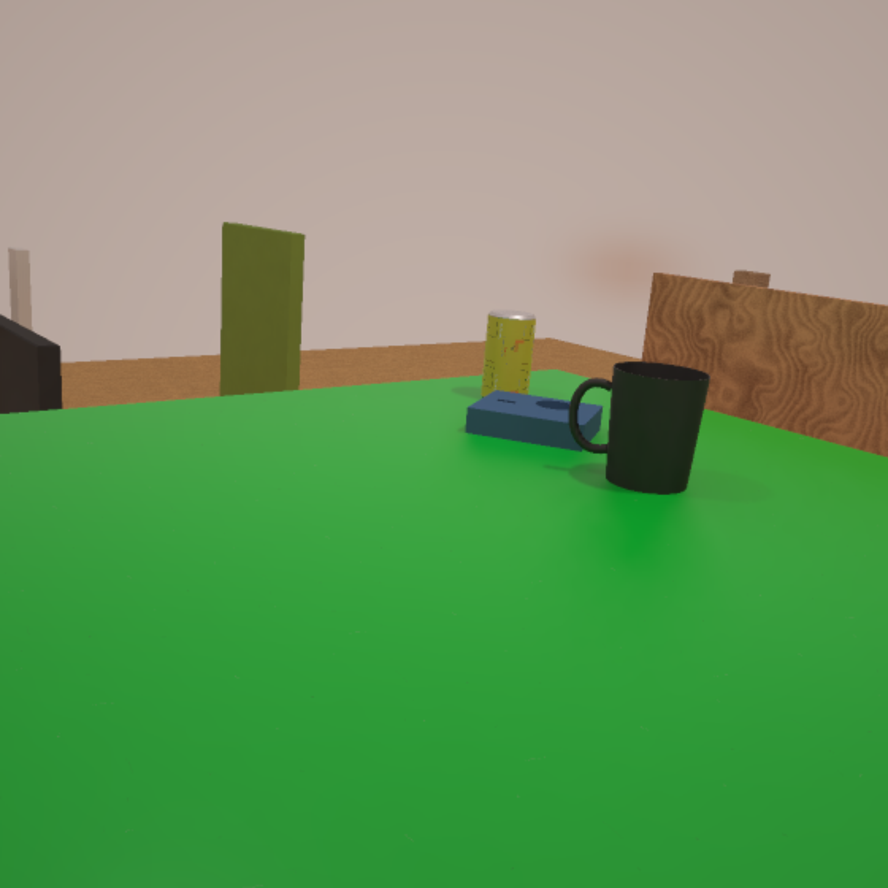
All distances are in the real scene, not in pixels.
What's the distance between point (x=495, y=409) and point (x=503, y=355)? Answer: 181 millimetres
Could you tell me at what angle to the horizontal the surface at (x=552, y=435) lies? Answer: 90 degrees
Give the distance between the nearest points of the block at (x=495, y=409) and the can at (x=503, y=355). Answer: 60 millimetres
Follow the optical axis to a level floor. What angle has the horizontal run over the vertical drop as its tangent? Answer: 75 degrees
